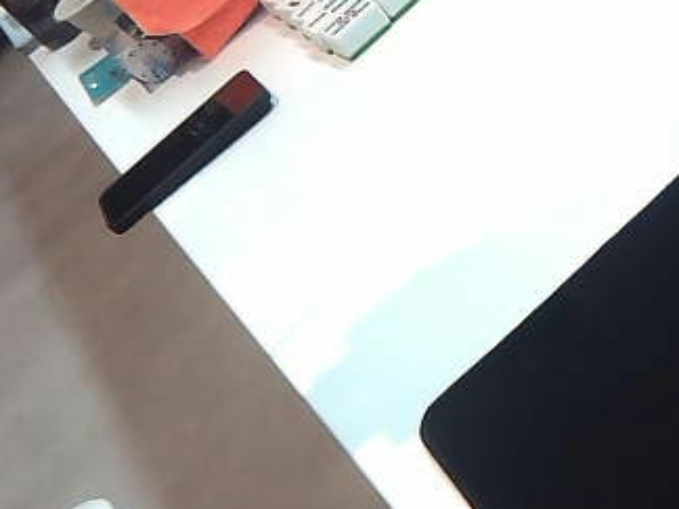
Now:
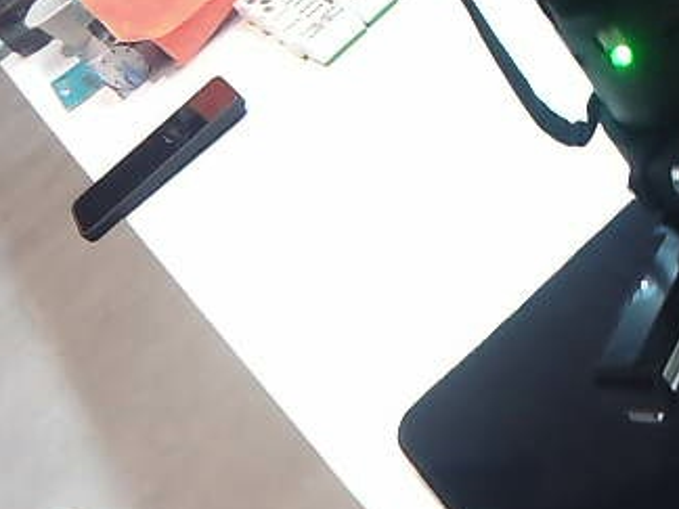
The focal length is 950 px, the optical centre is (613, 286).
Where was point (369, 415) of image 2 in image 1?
[393, 410]
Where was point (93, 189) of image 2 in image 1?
[120, 181]
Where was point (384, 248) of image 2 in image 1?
[408, 243]
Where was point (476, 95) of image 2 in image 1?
[501, 90]
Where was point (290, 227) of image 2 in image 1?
[315, 221]
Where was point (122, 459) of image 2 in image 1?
[147, 448]
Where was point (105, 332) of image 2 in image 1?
[131, 322]
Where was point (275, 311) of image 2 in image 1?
[300, 305]
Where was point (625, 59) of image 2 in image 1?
moved
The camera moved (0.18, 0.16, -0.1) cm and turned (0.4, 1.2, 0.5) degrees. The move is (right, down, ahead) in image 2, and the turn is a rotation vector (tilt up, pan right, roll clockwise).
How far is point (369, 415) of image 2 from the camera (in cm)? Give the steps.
Match in image 1: (393, 410)
Lens distortion: small
With the camera's turn undone = (393, 410) rotated by (-0.4, -1.2, -0.5) degrees = (373, 419)
Parallax in x = 373 - 369 = 4 px, too small to triangulate
Depth by eye ≈ 44.3 cm
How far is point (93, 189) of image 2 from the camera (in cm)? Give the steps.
Match in image 1: (120, 181)
Lens distortion: small
With the camera's turn undone = (120, 181) rotated by (-0.4, -1.2, -0.5) degrees = (94, 191)
Parallax in y = 191 - 189 = 2 px, too small to triangulate
Depth by eye ≈ 74.5 cm
